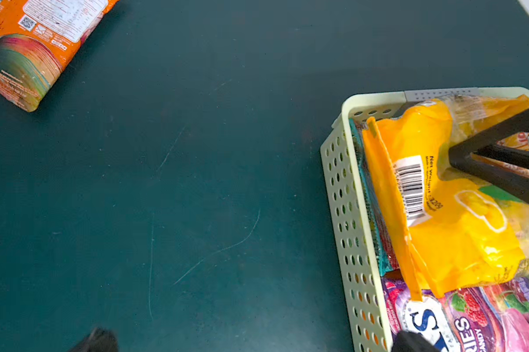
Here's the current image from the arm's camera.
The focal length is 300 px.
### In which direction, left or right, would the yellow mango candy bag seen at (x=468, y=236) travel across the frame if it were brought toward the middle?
left

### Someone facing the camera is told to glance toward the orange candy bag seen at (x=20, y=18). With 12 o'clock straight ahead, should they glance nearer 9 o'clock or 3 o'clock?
3 o'clock

